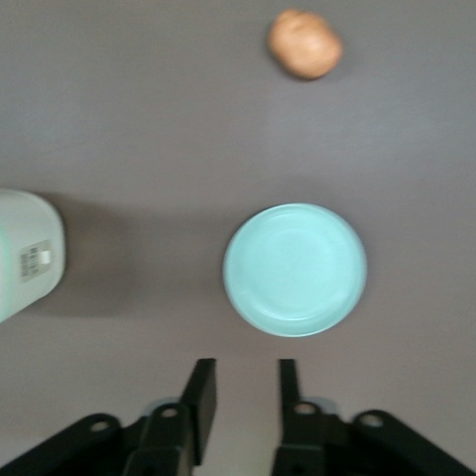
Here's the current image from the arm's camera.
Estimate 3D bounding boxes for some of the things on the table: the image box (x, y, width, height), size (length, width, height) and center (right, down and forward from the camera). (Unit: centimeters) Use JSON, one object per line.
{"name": "brown potato", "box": [268, 9, 74, 70], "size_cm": [9.0, 7.0, 5.4], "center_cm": [8.4, -24.6, 48.7]}
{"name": "turquoise plate", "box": [223, 203, 144, 134], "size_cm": [20.1, 19.5, 2.4], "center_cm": [8.4, 4.9, 56.0]}

